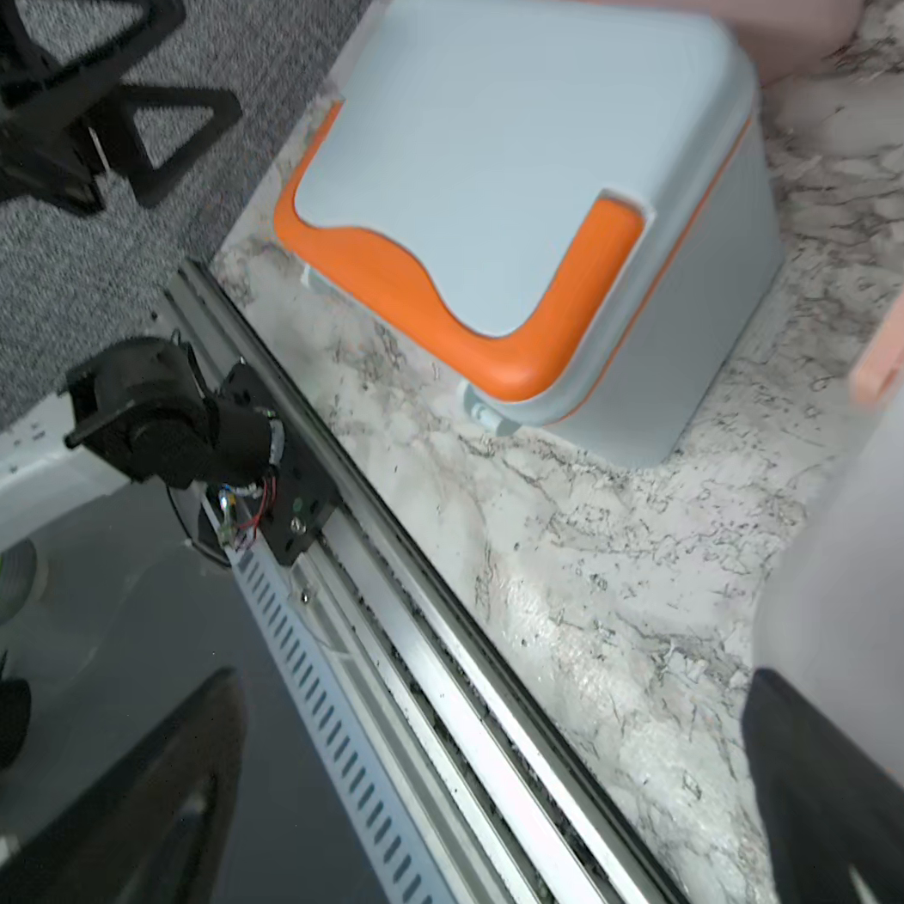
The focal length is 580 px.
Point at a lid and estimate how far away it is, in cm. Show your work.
Position in the image: (510, 167)
Opposite edges: (409, 334), (600, 7)
Apparent size = √((600 − 409)² + (334 − 7)²) = 379 px
Actual size ≈ 14.8 cm
Distance from the camera = focal length × actual size / apparent size = 580 × 14.8 / 379 = 22.6 cm
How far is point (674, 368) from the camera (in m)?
0.27
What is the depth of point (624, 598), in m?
0.32
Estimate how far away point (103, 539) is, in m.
0.61
